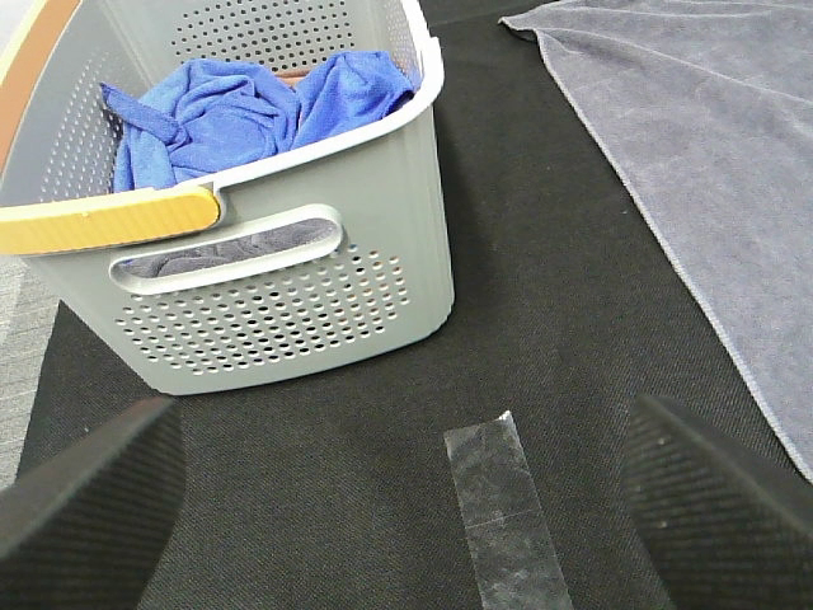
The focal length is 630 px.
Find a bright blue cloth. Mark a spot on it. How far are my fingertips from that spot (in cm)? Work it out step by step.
Where the fingertips would meet: pixel (403, 441), depth ~ 12.1 cm
Bright blue cloth: pixel (243, 107), depth ~ 54.5 cm
Ahead = object depth - fingertip depth = 54.5 - 12.1 = 42.4 cm
Right of the fingertips ~ -13.9 cm
Down from the fingertips ~ -17.9 cm
Straight-line distance = sqrt(ahead**2 + right**2 + down**2) = sqrt(42.4**2 + (-13.9)**2 + (-17.9)**2) = 48.1 cm
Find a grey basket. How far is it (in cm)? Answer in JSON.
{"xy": [294, 292], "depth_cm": 37.1}
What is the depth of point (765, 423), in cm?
36.9
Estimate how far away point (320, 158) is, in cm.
30.0
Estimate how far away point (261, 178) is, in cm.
30.0
